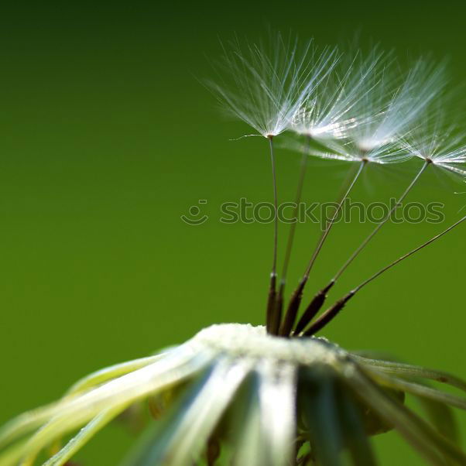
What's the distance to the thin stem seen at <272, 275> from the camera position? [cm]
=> roughly 7.0 centimeters
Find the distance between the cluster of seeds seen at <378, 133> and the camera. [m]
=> roughly 0.076 meters
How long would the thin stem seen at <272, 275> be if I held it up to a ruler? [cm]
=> roughly 1.1 centimeters
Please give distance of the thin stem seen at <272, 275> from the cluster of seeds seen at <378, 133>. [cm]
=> roughly 1.2 centimeters
